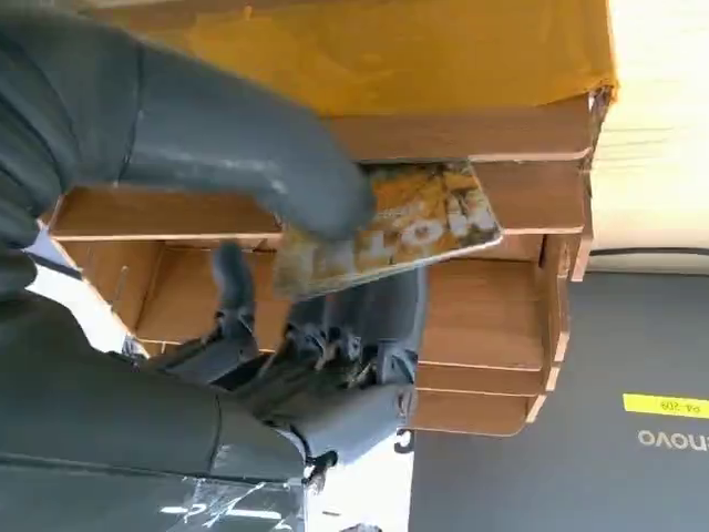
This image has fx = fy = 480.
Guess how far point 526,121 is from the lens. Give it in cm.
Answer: Roughly 15.2 cm from the viewpoint.
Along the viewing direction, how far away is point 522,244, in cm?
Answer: 22.4 cm or so.
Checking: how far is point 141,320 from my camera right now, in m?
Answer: It's 0.251 m away.
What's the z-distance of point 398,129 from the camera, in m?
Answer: I'd estimate 0.158 m.
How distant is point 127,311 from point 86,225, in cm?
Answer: It comes to 6.6 cm.
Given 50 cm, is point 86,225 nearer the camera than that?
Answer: Yes
